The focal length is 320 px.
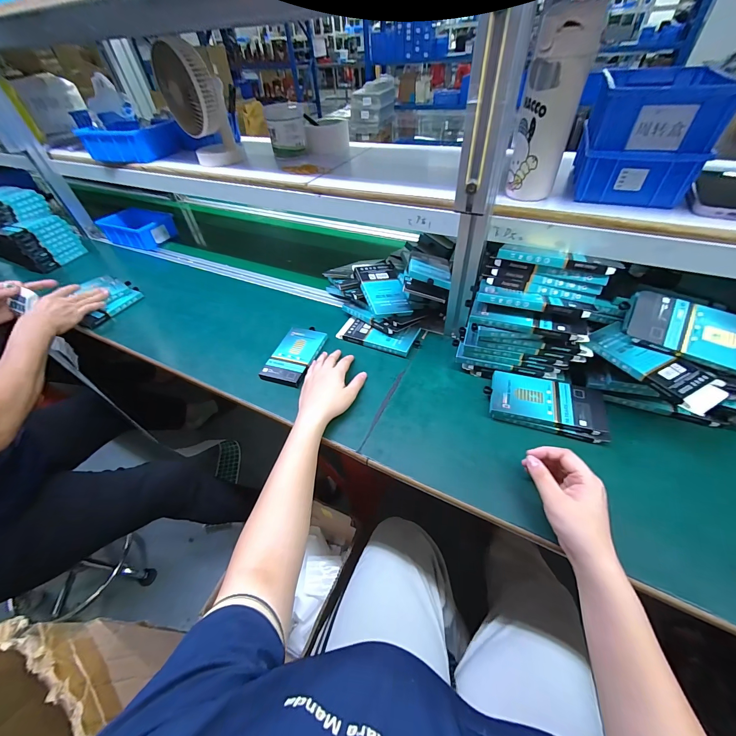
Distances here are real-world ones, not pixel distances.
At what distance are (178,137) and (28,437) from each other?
2.539ft

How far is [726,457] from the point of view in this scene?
44.1 cm

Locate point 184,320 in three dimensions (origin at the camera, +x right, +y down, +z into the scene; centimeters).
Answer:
(-41.0, -10.7, 70.9)

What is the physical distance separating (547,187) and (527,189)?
1.19 inches

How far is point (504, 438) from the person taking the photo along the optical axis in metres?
0.456

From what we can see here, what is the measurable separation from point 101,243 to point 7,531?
85.4cm

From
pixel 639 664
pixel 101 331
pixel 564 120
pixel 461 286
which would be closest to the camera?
pixel 639 664

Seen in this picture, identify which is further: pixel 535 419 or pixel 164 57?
pixel 164 57

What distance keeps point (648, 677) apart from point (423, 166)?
94.2 centimetres

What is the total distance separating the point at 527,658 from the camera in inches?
18.55

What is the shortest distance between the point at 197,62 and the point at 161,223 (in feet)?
1.672

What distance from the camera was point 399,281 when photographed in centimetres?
63.4

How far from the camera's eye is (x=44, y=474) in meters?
0.734

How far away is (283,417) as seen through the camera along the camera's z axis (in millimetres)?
527

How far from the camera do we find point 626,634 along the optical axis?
30.0 centimetres

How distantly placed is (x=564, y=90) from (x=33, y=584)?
1265mm

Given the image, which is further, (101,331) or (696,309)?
(101,331)

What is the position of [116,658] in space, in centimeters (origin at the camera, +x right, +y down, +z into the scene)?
(-36.0, 41.5, 45.4)

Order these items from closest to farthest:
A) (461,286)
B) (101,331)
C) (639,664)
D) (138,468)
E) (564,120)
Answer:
(639,664), (564,120), (461,286), (101,331), (138,468)

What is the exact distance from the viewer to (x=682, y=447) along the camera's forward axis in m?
0.442

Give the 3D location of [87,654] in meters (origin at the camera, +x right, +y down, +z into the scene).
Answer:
(-0.384, 0.392, 0.434)

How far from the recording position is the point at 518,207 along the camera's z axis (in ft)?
1.505

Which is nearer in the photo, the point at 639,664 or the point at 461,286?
the point at 639,664
